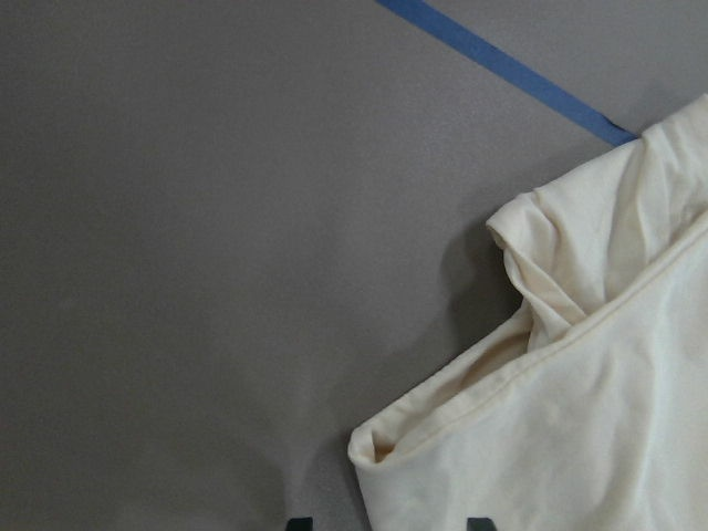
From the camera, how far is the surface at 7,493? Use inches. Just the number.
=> 5.4
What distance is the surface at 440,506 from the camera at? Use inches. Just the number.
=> 6.6
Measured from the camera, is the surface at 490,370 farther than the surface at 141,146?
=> yes
